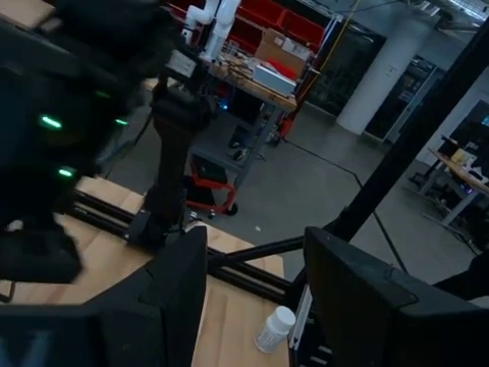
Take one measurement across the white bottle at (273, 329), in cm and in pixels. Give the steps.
Real span ≈ 4.9 cm
Endpoints: (264, 323), (286, 337)
Span in the image = √((286 - 264)² + (337 - 323)²) = 26 px
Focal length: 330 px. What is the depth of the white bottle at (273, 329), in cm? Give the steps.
Distance = focal length · real span / span in the image = 330 · 4.9 / 26 = 62.2 cm
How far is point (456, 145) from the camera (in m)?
5.462
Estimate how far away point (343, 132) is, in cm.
650.4
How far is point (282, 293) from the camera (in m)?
0.831
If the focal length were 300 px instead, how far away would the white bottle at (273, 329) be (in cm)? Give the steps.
Distance = focal length · real span / span in the image = 300 · 4.9 / 26 = 56.5 cm
